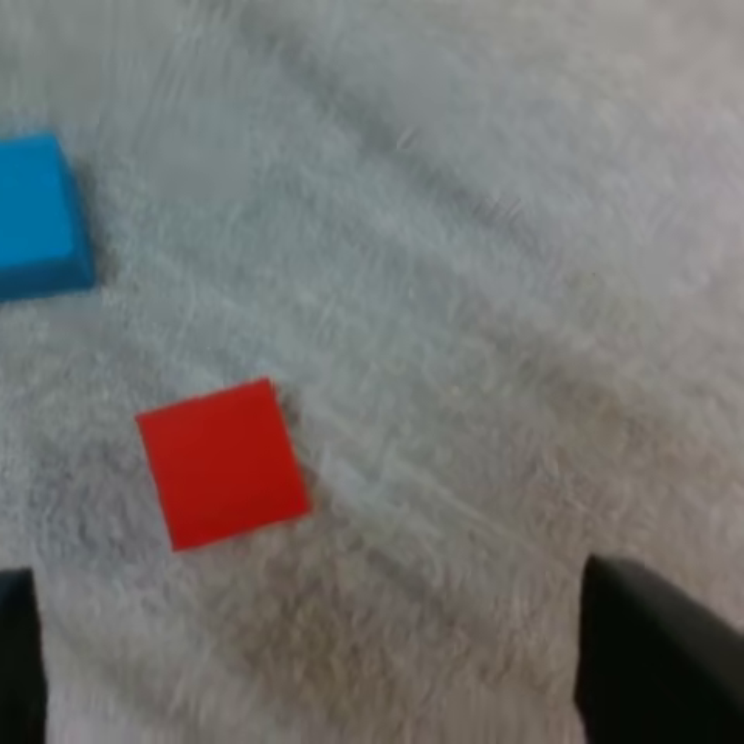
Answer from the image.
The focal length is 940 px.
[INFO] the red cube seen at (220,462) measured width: 4.1cm
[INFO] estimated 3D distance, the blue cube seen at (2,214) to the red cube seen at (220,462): 9.4cm
